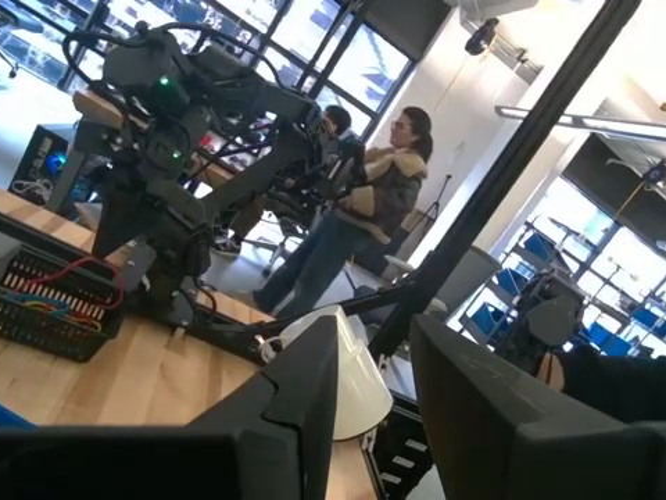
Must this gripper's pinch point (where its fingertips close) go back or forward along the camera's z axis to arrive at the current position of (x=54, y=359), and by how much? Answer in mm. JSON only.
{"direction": "forward", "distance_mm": 378}

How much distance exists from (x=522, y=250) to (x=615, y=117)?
5.543ft

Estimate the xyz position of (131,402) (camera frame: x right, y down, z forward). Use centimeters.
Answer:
(-22.3, 16.8, 49.5)

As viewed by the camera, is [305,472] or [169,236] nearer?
[305,472]

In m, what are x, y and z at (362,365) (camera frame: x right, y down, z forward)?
(0.038, 0.148, 0.573)

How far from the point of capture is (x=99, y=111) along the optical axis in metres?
1.75

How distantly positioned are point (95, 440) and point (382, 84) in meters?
4.66

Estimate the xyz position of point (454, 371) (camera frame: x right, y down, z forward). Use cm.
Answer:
(2.1, 2.1, 7.7)

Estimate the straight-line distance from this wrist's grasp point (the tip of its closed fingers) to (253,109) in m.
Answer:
0.50

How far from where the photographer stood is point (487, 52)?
438.5cm

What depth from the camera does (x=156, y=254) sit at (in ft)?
2.15

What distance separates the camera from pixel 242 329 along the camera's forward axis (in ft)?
2.33

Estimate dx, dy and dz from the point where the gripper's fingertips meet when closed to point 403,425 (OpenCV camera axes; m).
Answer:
(0.115, 0.297, 0.695)

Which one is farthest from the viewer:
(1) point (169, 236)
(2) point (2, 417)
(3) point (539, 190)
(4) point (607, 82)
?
(3) point (539, 190)

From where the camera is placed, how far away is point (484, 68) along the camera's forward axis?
14.509 ft

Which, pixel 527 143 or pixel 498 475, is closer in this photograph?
pixel 498 475

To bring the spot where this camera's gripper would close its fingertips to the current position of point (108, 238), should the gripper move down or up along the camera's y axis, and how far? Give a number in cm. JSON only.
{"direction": "up", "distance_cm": 3.3}

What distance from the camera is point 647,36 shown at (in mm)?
2861

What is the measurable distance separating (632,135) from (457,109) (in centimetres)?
177.8

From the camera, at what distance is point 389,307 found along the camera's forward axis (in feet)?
2.49

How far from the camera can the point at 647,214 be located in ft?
15.03

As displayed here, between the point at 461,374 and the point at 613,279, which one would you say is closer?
the point at 461,374

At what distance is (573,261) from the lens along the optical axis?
465.8 centimetres

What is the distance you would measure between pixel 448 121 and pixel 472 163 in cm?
49.8

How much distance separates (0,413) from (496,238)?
4428mm

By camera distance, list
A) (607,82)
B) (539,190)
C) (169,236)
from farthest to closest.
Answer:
1. (539,190)
2. (607,82)
3. (169,236)

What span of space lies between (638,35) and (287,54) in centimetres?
274.7
